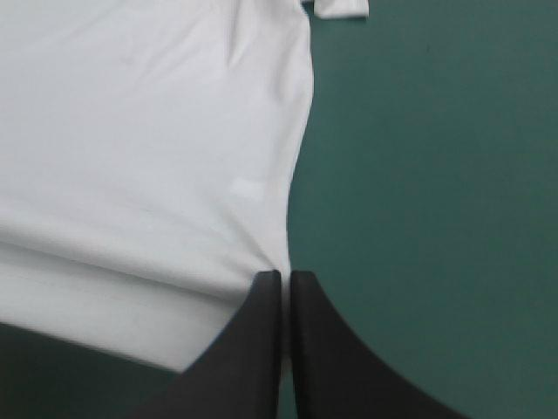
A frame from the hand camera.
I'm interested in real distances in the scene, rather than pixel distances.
<question>Measure the spot at pixel column 248, row 344 to the spot at pixel column 187, row 376, straight line.</question>
<answer>0.014m</answer>
<question>How far does the spot at pixel column 344, row 338 sit from the spot at pixel column 217, row 374?</question>
<answer>0.027m</answer>
<question>Estimate how far from the lens the spot at pixel column 170, row 404 is.</question>
<answer>0.062m</answer>
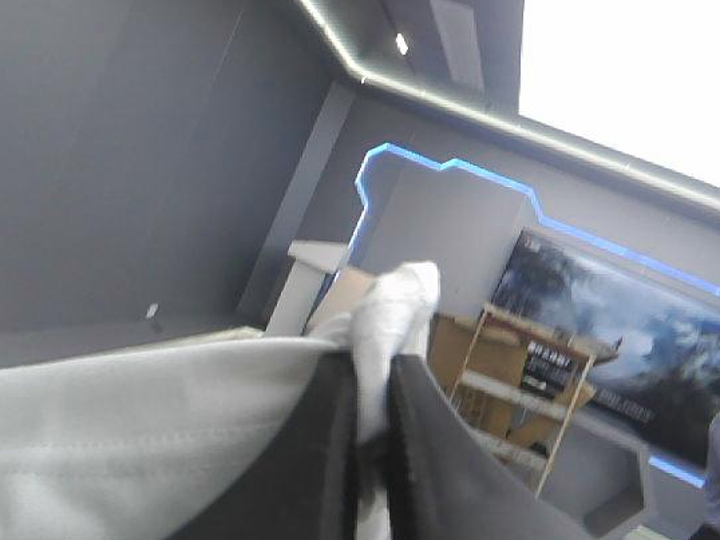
<question>Measure the spot at pixel column 478, row 369 to the spot at pixel column 493, row 285, straight line.</question>
<answer>1.116m</answer>
<question>How far does the spot at pixel column 44, row 58 sit from the spot at pixel column 663, row 182?</question>
<answer>4.416m</answer>
<question>Estimate how far from the lens the spot at pixel column 435, row 337 is.</question>
<answer>4.679m</answer>
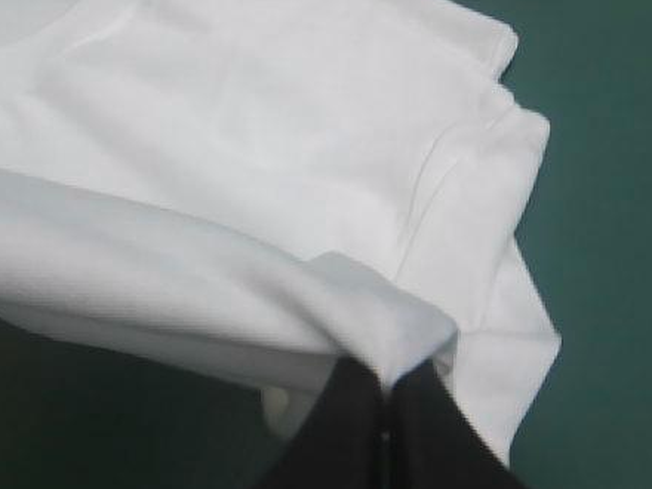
<question>Measure the spot at pixel column 163, row 428 to the spot at pixel column 223, row 49, straight line.</question>
<answer>0.147m</answer>
<question>How far does the spot at pixel column 591, row 200 sit from the spot at pixel column 464, row 471?</question>
<answer>0.222m</answer>
<question>Estimate how far from the lens the spot at pixel column 354, row 140 is.</question>
<answer>0.280m</answer>
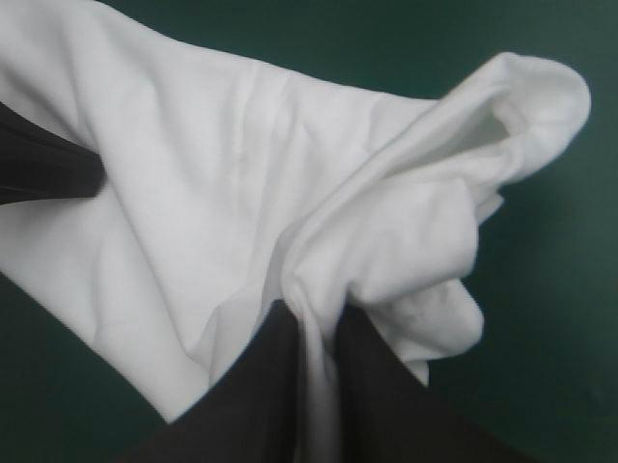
<question>Measure the spot at pixel column 350, row 357 to the spot at pixel column 230, row 41, straight line.</question>
<answer>0.217m</answer>
<question>How far does the spot at pixel column 518, row 29 sit from the spot at pixel column 361, row 392?</question>
<answer>0.179m</answer>
<question>Estimate how far from the lens the spot at pixel column 230, row 41 is.</question>
<answer>0.264m</answer>
